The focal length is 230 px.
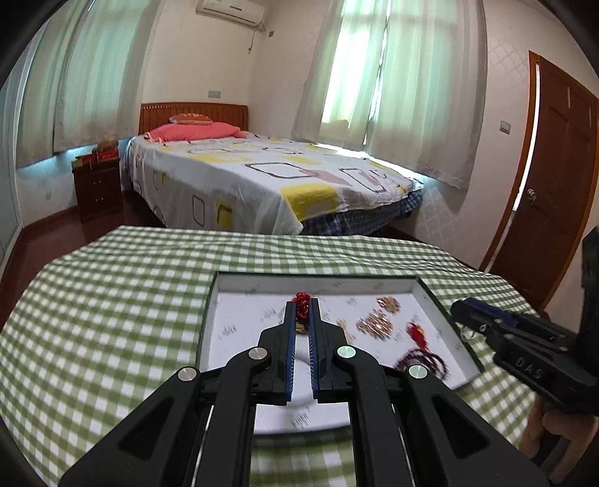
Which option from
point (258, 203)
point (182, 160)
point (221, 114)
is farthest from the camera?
point (221, 114)

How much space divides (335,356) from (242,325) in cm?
21.5

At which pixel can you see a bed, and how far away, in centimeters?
(261, 175), 64.3 centimeters

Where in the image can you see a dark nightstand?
[97,187]

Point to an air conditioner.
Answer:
(230, 9)

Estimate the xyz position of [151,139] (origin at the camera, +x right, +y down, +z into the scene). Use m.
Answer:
(-1.288, -0.949, 1.464)

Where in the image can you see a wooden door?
(553,209)

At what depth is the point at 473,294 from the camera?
0.41 m

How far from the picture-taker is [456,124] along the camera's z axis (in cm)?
116.2

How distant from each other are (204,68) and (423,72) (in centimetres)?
220.2

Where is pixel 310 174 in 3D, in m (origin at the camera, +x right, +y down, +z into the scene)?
(0.028, -0.271, 0.783)

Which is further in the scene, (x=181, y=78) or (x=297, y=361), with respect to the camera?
(x=181, y=78)

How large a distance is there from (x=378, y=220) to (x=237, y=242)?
838 millimetres

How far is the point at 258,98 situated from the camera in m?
2.30

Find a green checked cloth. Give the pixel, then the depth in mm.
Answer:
[112, 299], 241 mm

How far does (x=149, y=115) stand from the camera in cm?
155.4

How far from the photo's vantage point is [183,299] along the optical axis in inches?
11.14

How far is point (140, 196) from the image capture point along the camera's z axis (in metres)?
1.79

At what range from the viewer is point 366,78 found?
141.9cm

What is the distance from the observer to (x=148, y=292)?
10.81 inches

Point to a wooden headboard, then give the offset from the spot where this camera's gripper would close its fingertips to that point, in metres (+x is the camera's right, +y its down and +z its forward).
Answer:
(194, 108), offset (-1.159, -1.558, 1.771)

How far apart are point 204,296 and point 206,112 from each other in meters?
2.55

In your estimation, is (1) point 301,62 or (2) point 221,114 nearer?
(1) point 301,62
